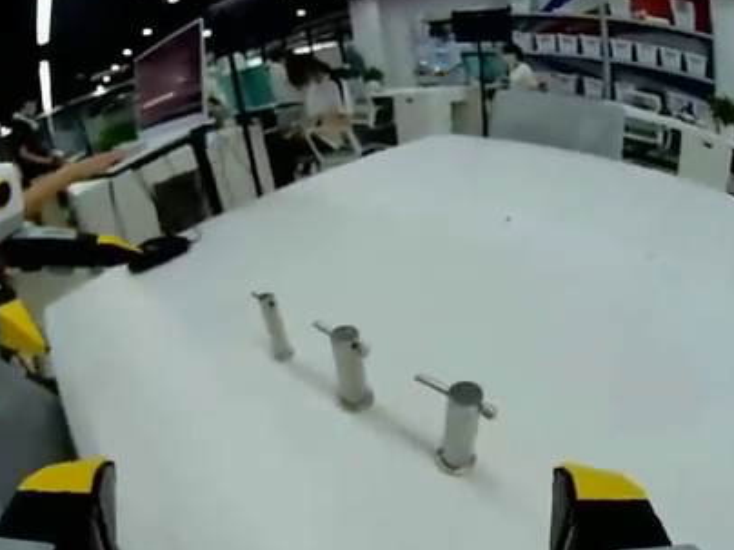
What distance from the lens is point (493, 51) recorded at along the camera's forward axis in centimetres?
398.0

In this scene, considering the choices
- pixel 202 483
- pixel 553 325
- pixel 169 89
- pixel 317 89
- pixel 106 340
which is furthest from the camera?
pixel 317 89

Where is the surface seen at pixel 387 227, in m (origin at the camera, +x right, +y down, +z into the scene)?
(0.030, -0.067, 0.547)

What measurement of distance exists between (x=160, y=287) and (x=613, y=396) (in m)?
0.527

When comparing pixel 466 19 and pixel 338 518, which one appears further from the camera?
pixel 466 19

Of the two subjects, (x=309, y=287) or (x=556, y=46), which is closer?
(x=309, y=287)

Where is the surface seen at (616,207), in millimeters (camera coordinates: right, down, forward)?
(437, -122, 562)

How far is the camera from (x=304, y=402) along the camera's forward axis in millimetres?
277

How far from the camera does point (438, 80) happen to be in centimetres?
478.5

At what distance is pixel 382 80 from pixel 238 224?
4.129 meters

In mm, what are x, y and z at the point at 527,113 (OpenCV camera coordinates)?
(499, -495, 1033)

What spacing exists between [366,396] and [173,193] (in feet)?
8.047

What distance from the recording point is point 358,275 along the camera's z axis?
1.442 ft

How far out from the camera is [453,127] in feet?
12.365

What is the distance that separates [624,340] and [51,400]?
1.855 ft

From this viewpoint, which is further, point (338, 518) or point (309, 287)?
point (309, 287)

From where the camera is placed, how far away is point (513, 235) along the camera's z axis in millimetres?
492

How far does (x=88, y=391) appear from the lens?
0.295 meters

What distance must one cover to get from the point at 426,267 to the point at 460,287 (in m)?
0.058

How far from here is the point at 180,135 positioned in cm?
67.3

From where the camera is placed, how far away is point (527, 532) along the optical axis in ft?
0.550

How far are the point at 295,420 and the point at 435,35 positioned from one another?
18.733 feet

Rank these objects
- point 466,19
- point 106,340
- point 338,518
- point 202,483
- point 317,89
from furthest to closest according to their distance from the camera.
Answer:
point 466,19, point 317,89, point 106,340, point 202,483, point 338,518
